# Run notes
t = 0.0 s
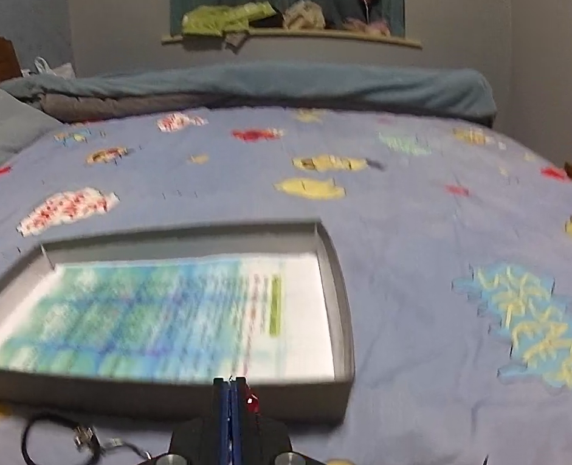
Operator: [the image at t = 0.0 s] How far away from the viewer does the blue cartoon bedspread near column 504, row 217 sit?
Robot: approximately 45cm
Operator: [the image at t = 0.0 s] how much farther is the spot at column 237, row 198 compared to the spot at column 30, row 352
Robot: approximately 27cm
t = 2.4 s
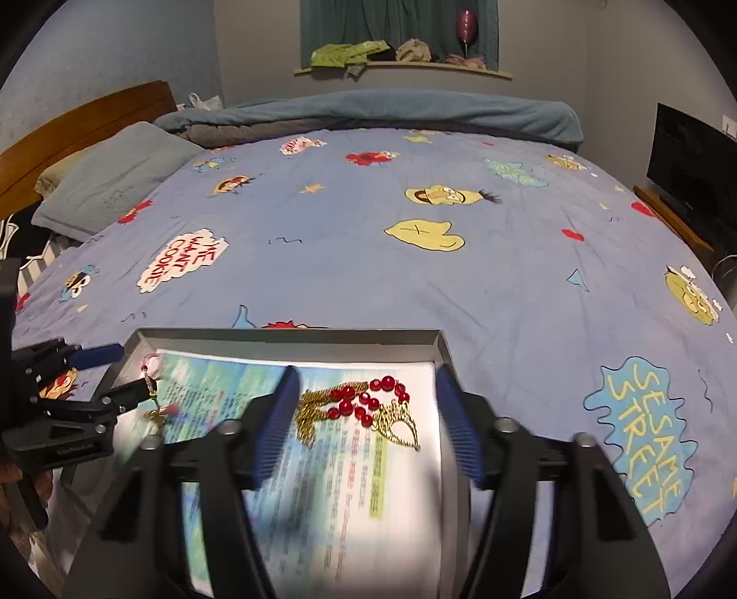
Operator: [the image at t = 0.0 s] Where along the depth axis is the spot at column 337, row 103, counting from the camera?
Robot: approximately 119cm
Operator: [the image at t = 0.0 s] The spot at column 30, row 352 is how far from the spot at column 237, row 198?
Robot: approximately 33cm
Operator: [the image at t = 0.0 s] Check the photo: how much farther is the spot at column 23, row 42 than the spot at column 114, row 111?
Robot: approximately 37cm
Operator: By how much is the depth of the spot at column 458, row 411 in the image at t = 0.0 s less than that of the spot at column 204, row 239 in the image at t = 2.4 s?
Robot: 22cm
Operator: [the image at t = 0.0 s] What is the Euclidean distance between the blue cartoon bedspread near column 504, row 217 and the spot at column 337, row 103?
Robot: approximately 85cm
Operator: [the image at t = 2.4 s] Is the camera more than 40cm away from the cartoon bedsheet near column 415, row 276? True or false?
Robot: false
